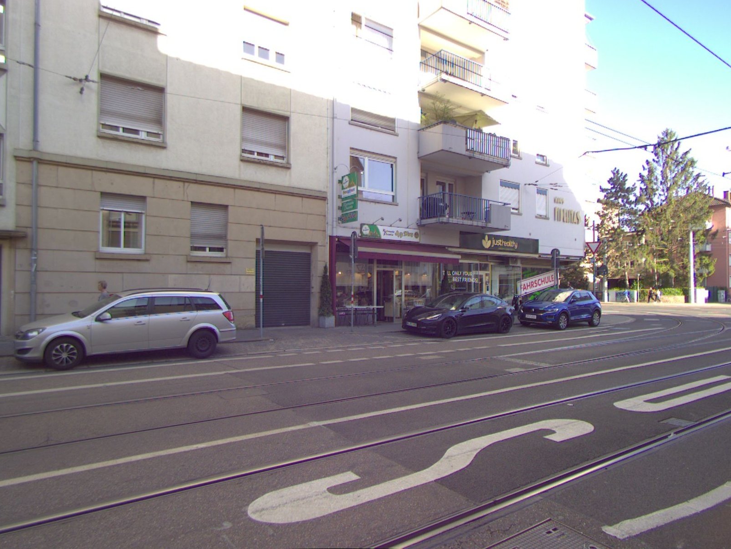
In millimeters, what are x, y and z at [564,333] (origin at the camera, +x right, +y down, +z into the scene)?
(6507, 1842, 15008)

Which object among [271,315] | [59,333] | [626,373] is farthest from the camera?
[271,315]

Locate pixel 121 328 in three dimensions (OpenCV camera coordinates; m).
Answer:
(-5.06, 1.08, 9.11)

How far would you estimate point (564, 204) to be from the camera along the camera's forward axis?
2599 centimetres

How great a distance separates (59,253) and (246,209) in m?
5.46

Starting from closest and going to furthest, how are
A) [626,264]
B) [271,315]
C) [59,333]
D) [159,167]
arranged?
1. [59,333]
2. [159,167]
3. [271,315]
4. [626,264]

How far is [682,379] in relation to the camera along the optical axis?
7334 millimetres

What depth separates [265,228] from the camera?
1520 cm

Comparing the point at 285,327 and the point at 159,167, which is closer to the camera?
the point at 159,167

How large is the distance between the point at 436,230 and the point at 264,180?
8229 mm

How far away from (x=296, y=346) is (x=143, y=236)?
567 centimetres

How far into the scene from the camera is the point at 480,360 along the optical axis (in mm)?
8898

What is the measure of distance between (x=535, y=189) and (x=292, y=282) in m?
15.0

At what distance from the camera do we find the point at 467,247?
21224 millimetres

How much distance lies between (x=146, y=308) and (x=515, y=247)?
18551 millimetres

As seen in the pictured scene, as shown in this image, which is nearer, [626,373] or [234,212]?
[626,373]

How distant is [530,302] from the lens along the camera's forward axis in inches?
725

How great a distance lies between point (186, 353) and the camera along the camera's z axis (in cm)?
1010

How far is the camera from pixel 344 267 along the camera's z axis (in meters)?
18.1

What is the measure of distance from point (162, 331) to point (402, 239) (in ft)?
37.6

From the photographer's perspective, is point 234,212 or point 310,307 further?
point 310,307

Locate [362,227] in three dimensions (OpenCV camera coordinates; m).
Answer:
(-0.14, -1.75, 17.54)

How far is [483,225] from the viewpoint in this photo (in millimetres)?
20319
